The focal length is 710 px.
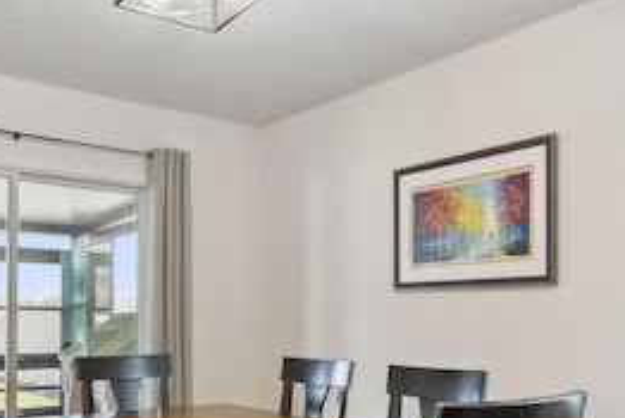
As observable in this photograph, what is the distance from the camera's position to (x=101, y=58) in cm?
377

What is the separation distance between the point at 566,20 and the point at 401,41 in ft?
2.47

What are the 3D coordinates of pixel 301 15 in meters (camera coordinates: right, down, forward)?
(-0.03, -0.79, 3.19)

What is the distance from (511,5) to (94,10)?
5.67 feet

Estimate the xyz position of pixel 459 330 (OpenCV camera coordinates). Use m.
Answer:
(0.70, 0.59, 3.32)

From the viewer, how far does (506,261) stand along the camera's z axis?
123 inches

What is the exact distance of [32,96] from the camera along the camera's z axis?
4.17 m

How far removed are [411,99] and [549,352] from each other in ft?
5.09

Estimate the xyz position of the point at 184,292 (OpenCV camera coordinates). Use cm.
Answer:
(-76, 52, 434)

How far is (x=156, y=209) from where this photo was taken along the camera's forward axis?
440 cm

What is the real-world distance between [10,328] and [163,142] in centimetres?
143

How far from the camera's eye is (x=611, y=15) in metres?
2.85

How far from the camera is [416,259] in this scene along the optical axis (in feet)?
11.8

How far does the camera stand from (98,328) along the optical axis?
4.31 metres

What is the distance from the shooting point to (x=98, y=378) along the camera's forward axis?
3.18m

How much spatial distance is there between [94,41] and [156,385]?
1.91 m

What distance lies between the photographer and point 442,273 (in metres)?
3.43

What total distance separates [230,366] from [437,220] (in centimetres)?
184
